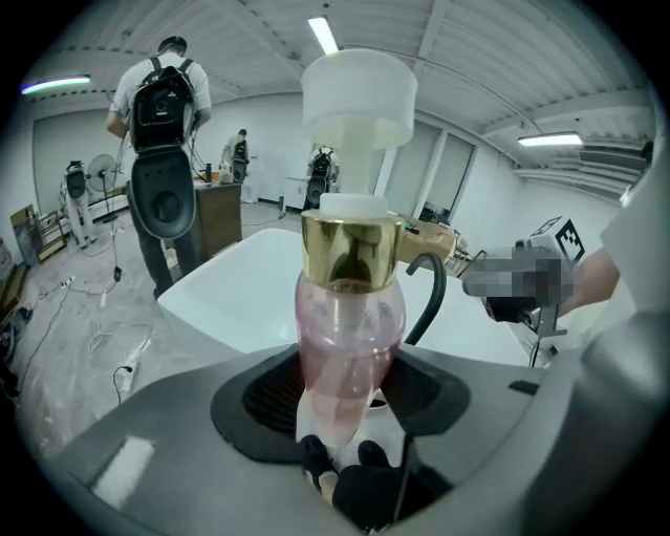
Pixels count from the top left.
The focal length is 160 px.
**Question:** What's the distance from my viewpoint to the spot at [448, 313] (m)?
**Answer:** approximately 0.738 metres

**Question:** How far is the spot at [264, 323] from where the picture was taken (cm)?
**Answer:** approximately 39.4 centimetres

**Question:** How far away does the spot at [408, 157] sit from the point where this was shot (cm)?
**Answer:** approximately 276.2 centimetres

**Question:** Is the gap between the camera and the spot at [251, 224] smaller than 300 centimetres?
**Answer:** yes

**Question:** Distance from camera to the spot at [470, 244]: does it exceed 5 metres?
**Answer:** no

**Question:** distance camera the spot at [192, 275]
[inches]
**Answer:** approximately 18.2 inches

